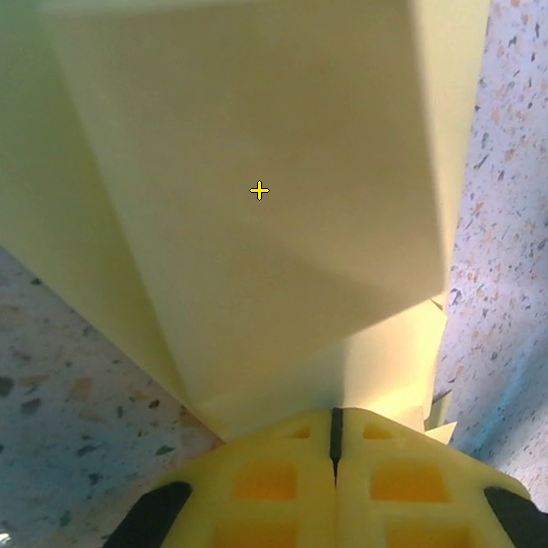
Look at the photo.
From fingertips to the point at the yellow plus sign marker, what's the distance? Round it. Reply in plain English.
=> Measured from the fingertips, the point at the yellow plus sign marker is 0.06 meters away.
